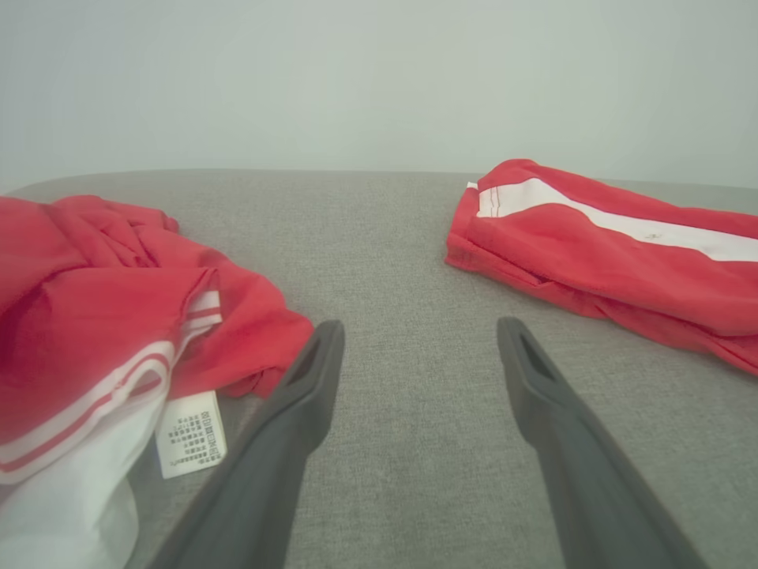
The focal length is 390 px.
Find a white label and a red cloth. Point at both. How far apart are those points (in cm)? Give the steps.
White label: pixel (191, 431), depth ≈ 16.1 cm
Red cloth: pixel (71, 291), depth ≈ 15.9 cm
Offset across the image ≈ 7.9 cm
Depth offset = 16.1 − 15.9 = 0.2 cm
Distance = √(offset across the image² + depth offset²) = √(7.9² + 0.2²) = 7.9 cm
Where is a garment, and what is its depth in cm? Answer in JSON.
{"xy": [689, 263], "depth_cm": 26.9}
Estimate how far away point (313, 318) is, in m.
0.227
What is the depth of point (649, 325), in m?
0.240
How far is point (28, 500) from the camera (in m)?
0.127
